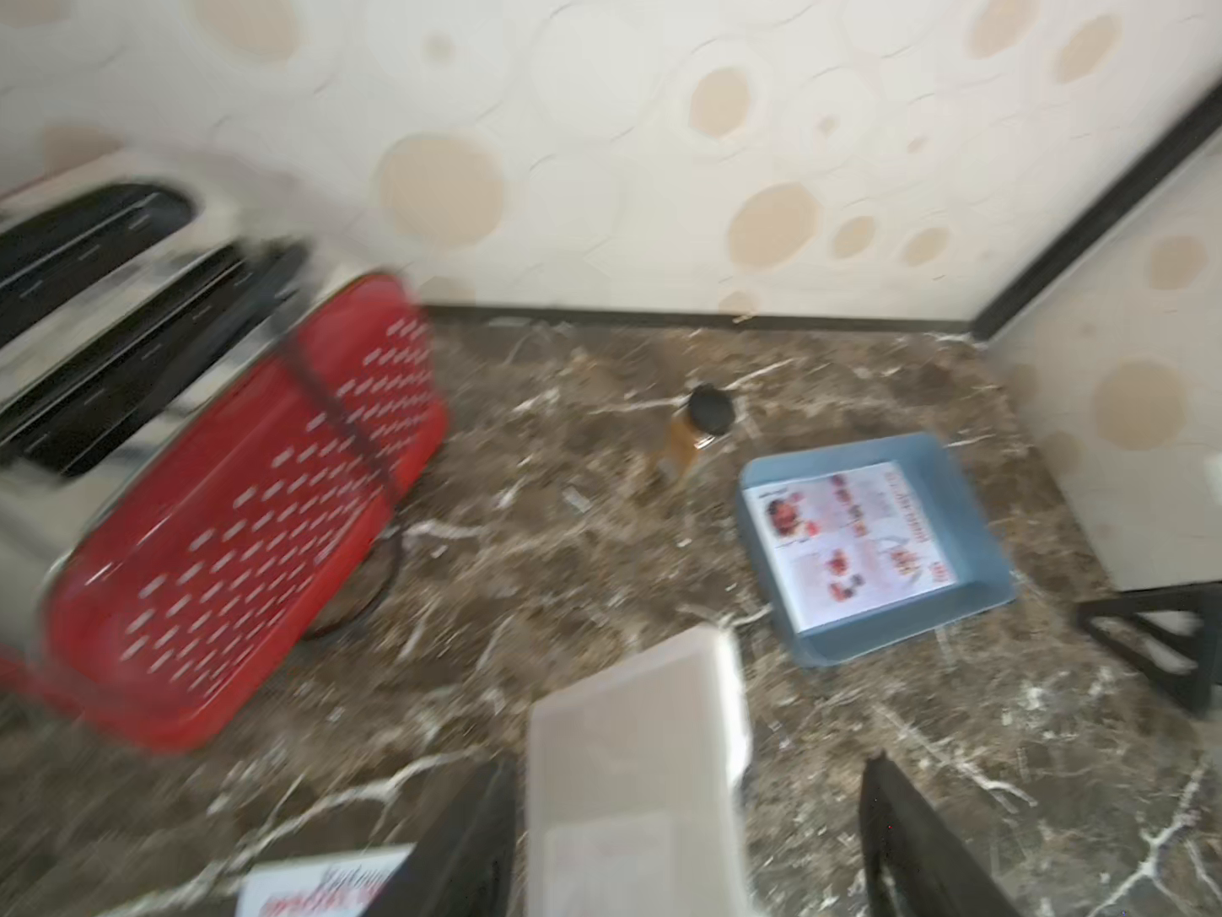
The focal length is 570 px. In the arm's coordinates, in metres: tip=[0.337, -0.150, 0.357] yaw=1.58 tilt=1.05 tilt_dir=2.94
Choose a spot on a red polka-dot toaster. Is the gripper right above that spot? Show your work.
Red polka-dot toaster: pixel (143, 482)
Going straight down, the gripper lands at: (511, 826)
Error right in the picture ~ -0.178 m
Error up in the picture ~ 0.112 m
Picture right, in the arm's axes = (cos(yaw), sin(yaw)) = (cos(1.58), sin(1.58)) = (-0.009, 1.000)
Picture up, in the arm's axes = (-sin(yaw), cos(yaw)) = (-1.000, -0.009)
Move = error right * picture right + error up * picture up = -0.178 * (-0.009, 1.000) + 0.112 * (-1.000, -0.009) = (-0.110, -0.179) m
Goal = tip + move = (0.337, -0.150) + (-0.110, -0.179) = (0.227, -0.329) m
Distance to move = sqrt((-0.110)**2 + (-0.179)**2) = 0.210 m
Lined up (within 0.02 m)? 0.210 >= 0.02, so no
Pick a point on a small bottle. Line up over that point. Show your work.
Small bottle: pixel (705, 419)
Going straight down, the gripper lands at: (511, 826)
Error right in the picture ~ 0.104 m
Error up in the picture ~ 0.263 m
Picture right, in the arm's axes = (cos(yaw), sin(yaw)) = (cos(1.58), sin(1.58)) = (-0.009, 1.000)
Picture up, in the arm's axes = (-sin(yaw), cos(yaw)) = (-1.000, -0.009)
Move = error right * picture right + error up * picture up = 0.104 * (-0.009, 1.000) + 0.263 * (-1.000, -0.009) = (-0.264, 0.102) m
Goal = tip + move = (0.337, -0.150) + (-0.264, 0.102) = (0.073, -0.048) m
Distance to move = sqrt((-0.264)**2 + 0.102**2) = 0.283 m
Lined up to begin with (within 0.02 m)? 0.283 >= 0.02, so no
